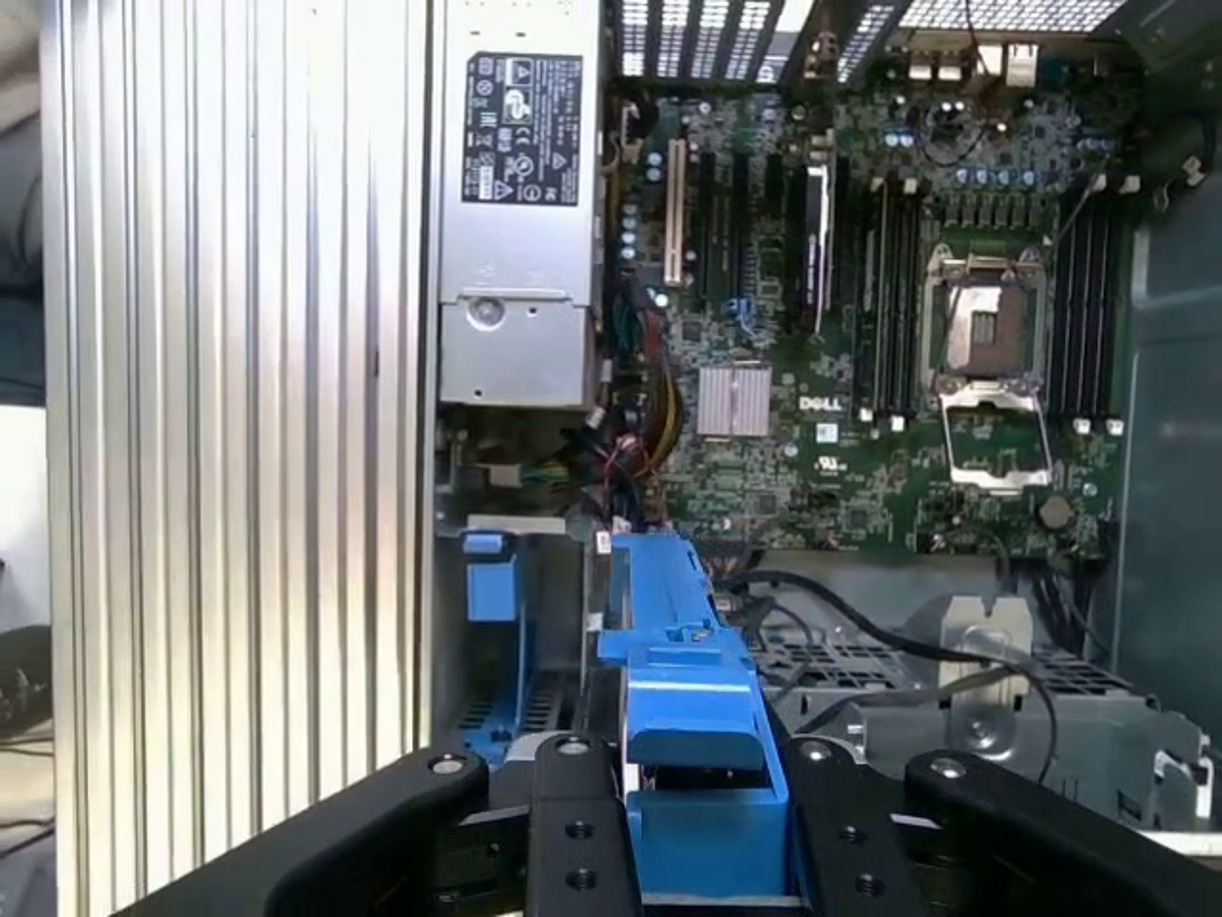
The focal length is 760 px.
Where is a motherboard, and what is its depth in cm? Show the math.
Location: (884, 272)
Edges: (869, 551), (873, 87)
Span in the image = sqrt((873 - 869)^2 + (551 - 87)^2) = 464 px
Real span: about 29.2 cm
Distance from the camera = focal length * real span / span in the image = 760 * 29.2 / 464 = 47.8 cm
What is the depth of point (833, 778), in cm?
10.6
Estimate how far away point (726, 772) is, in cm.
11.0
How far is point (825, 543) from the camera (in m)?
0.487
